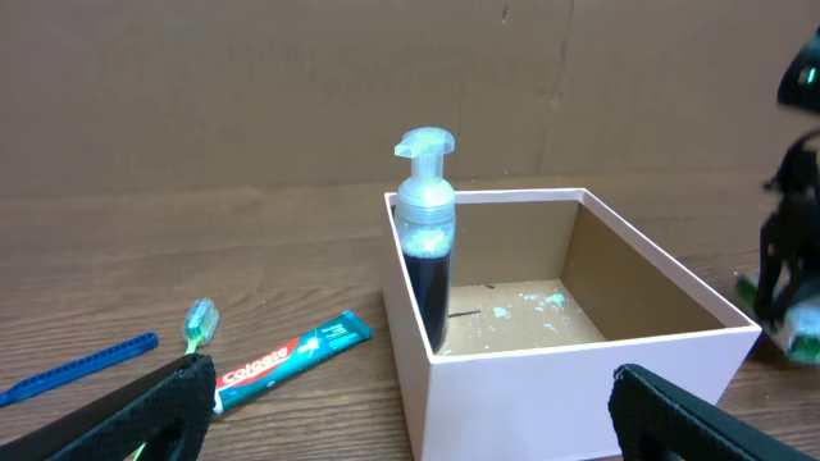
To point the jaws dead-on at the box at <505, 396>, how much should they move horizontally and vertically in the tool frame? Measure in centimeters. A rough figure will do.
Right by 5 centimeters and down by 10 centimeters

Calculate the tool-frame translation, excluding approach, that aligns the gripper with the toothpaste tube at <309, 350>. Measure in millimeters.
Left by 75 millimeters and down by 143 millimeters

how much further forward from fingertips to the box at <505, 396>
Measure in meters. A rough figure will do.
~0.08 meters

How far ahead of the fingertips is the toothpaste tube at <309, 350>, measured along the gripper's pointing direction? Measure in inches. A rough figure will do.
~7 inches

